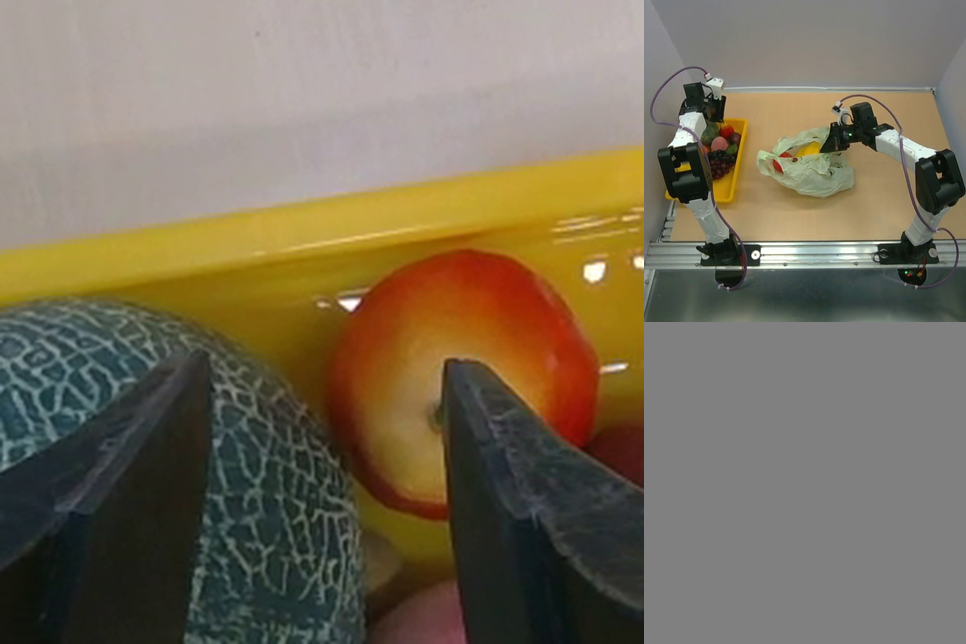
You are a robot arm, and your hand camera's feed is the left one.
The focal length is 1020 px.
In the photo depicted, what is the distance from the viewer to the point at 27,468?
0.336ft

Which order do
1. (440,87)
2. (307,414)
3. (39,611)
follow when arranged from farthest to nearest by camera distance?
(440,87), (307,414), (39,611)

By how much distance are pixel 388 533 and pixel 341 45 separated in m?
0.13

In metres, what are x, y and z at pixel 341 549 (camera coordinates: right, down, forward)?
(0.004, 0.044, 0.199)

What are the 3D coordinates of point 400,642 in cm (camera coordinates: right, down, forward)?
(1.7, 6.7, 21.7)

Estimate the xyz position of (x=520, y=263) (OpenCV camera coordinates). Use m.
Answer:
(0.046, -0.014, 0.232)

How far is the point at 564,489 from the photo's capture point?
0.307 ft

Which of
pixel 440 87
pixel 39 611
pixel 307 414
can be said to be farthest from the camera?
pixel 440 87

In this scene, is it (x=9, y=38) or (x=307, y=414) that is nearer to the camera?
(x=307, y=414)

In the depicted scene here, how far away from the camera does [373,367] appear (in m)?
0.20

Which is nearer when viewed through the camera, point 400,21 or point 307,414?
point 307,414

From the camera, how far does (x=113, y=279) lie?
21.5cm

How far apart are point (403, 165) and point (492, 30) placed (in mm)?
41

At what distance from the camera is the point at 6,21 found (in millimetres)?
280

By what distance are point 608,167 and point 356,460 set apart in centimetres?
7.7

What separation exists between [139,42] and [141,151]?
0.097ft

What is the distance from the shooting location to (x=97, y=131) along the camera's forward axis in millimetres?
277

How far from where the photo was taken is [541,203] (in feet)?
0.65

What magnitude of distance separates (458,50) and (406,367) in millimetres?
103

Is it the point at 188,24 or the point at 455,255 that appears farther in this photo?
the point at 188,24

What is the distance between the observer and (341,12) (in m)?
0.26

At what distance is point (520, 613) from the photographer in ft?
0.24

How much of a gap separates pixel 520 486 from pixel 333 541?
0.11 m
